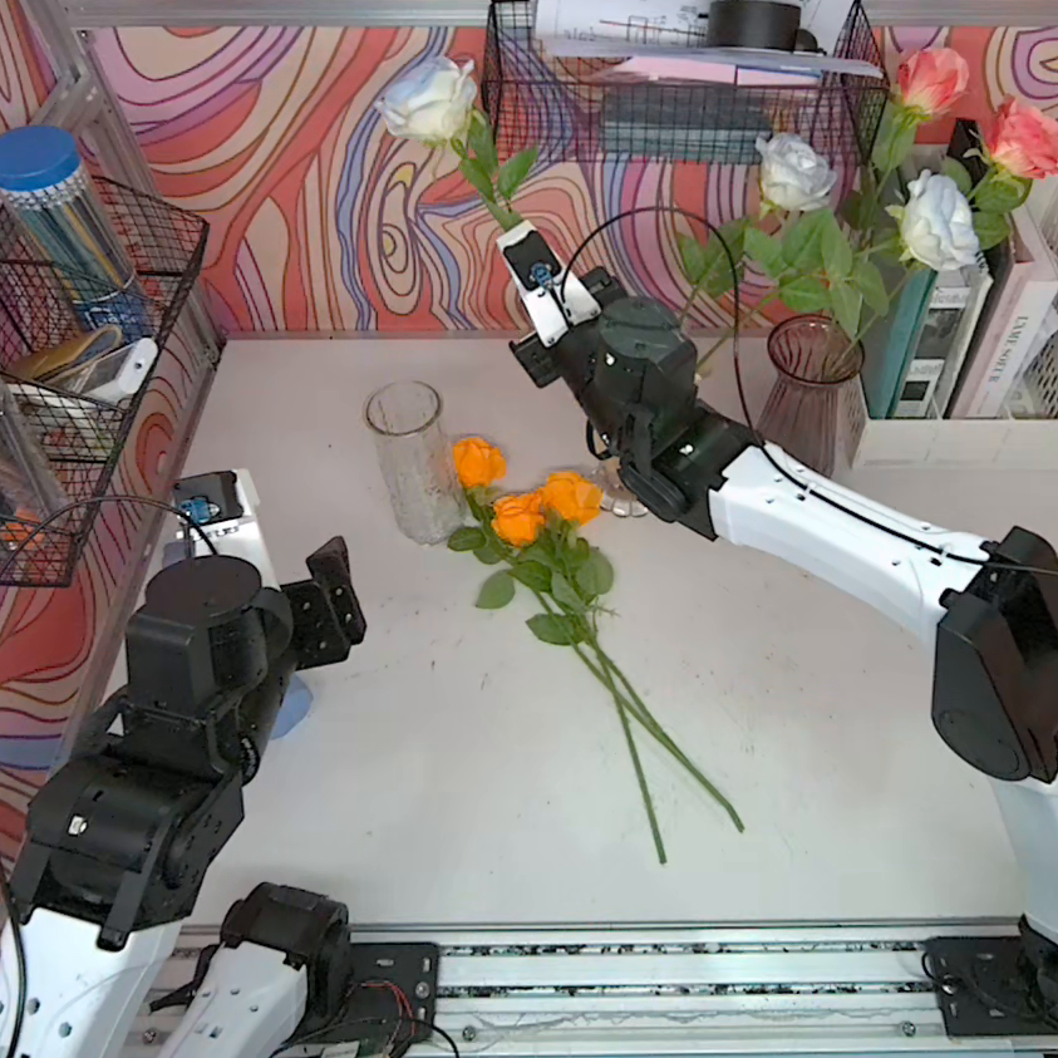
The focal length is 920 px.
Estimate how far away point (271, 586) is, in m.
0.598
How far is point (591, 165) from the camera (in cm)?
108.7
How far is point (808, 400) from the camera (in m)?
0.941
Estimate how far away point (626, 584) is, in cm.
99.7
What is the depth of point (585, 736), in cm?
90.3
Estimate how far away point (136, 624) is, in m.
0.454
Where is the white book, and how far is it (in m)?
(1028, 301), 0.916 m
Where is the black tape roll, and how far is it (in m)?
(754, 24), 0.835 m
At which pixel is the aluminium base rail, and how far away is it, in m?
(525, 1038), 0.734 m
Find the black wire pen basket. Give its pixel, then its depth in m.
(4, 408), 0.669 m
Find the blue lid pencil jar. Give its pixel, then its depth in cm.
(39, 168), 70.3 cm
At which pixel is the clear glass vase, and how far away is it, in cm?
(414, 453), 90.6 cm
